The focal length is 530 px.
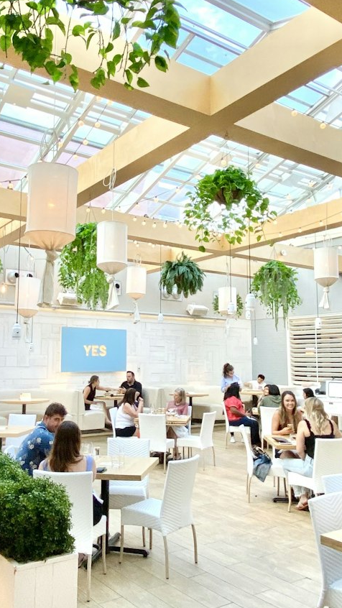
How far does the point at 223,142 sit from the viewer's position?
28.5ft

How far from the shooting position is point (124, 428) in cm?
803

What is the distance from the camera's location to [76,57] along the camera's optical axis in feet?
11.8

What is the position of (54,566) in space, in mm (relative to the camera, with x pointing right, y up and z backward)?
(-537, -1207, -2388)

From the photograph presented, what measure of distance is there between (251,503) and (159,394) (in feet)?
20.5

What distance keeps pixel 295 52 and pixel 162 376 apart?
10.5 m

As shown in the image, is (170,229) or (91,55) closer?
(91,55)

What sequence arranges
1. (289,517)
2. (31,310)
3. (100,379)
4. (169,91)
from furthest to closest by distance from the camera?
(100,379), (31,310), (289,517), (169,91)

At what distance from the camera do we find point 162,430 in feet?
23.9

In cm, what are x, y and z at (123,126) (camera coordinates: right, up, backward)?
(-67, 240, -717)

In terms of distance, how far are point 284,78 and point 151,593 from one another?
148 inches

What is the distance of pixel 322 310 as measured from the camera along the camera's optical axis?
1298 centimetres

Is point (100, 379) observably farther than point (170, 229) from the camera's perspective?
Yes

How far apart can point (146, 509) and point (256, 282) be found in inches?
233

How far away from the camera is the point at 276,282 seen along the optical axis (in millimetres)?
9239

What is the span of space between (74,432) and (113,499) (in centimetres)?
125

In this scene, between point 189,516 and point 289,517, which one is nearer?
point 189,516

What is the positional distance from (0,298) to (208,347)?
242 inches

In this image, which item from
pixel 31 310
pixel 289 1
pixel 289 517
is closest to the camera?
pixel 289 1

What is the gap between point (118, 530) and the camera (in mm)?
5209

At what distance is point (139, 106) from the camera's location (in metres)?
4.01

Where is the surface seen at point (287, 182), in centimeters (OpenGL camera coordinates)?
(217, 227, -1007)

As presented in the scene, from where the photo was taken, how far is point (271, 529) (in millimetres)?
5445
